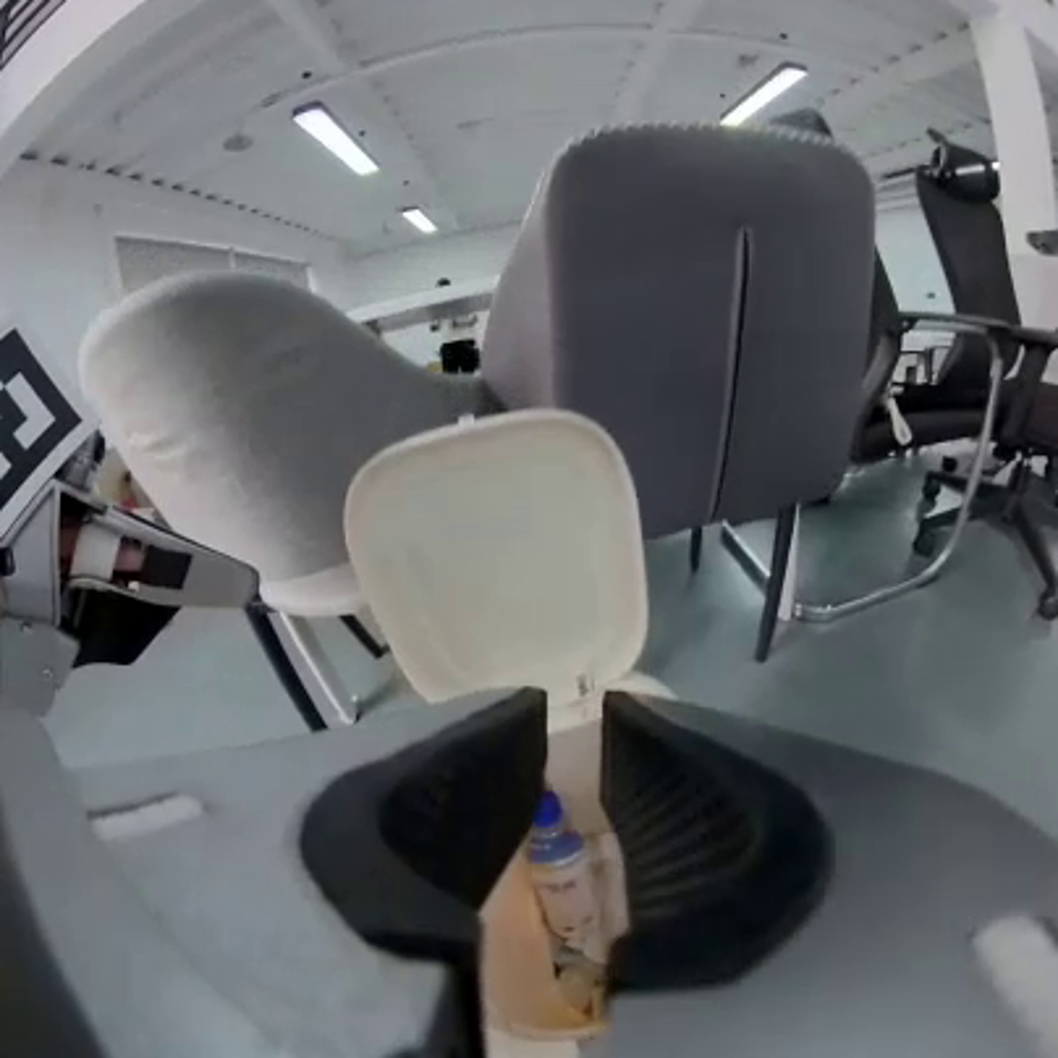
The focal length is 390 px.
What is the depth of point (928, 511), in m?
1.06
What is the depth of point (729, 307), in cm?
30.4
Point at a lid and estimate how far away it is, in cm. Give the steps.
Location: (496, 538)
Opposite edges: (366, 589), (639, 537)
Span in pixels = sqrt((639 - 366)^2 + (589 - 537)^2) = 278 px
Physical span: about 18.3 cm
Depth = focal length * physical span / span in pixels = 390 * 18.3 / 278 = 25.7 cm
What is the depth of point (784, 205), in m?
0.26
